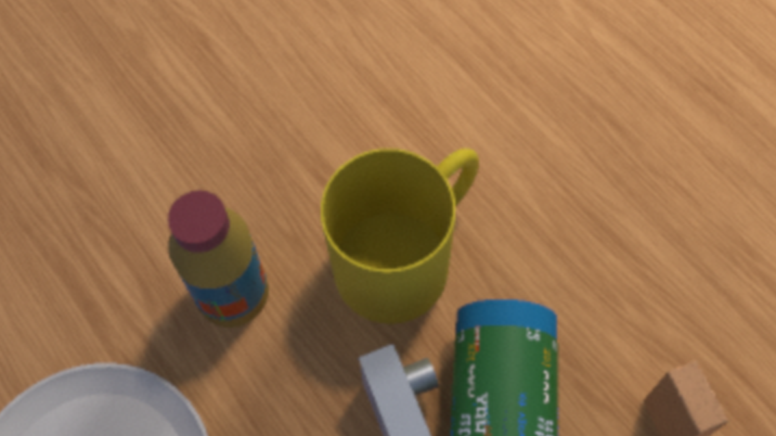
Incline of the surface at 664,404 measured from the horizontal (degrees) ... 90
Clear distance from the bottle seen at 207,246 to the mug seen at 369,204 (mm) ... 40
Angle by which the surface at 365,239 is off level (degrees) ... 0
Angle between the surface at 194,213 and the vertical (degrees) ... 90
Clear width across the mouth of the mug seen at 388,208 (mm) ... 71
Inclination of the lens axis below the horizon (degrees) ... 66
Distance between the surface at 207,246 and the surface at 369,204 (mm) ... 131
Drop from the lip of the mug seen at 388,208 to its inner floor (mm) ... 84
